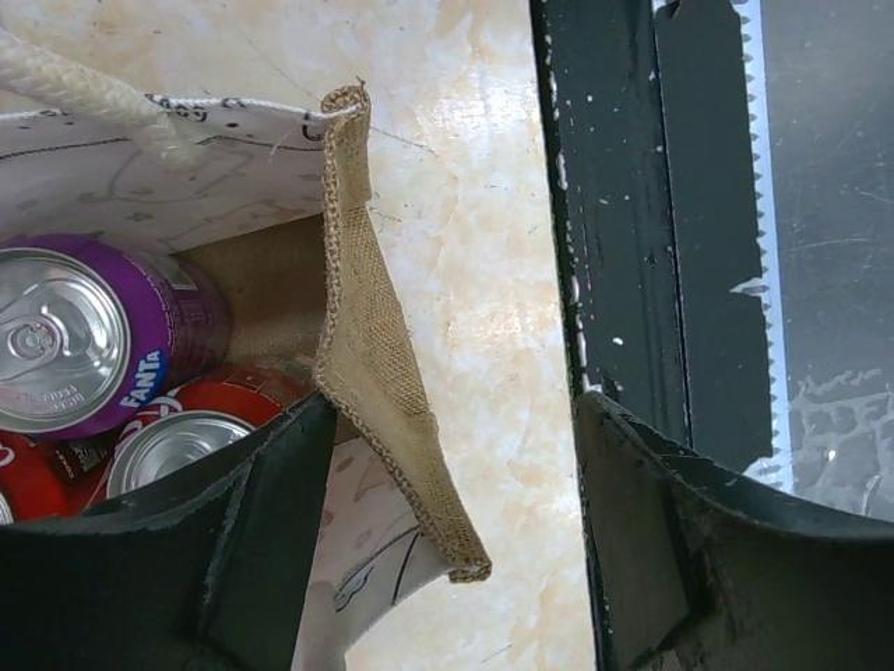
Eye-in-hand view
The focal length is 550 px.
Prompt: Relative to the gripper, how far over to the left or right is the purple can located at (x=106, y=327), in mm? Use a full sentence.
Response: The side-to-side move that centers the gripper on the purple can located at (x=106, y=327) is 104 mm left.

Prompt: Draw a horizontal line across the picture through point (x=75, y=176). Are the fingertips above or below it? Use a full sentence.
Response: In the picture, the fingertips are below point (x=75, y=176).

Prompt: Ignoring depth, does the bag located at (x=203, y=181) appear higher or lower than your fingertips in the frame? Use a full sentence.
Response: The bag located at (x=203, y=181) is higher in the frame.

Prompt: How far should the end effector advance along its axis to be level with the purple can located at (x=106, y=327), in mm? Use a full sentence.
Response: The fingertips would draw even with the purple can located at (x=106, y=327) after a forward move of 23 mm.

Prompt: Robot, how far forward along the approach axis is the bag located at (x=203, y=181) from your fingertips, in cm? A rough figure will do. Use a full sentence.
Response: The fingertips would draw even with the bag located at (x=203, y=181) after a forward move of 8 cm.

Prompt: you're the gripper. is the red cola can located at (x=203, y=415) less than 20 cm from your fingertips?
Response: Yes

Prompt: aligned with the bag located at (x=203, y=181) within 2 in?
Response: No

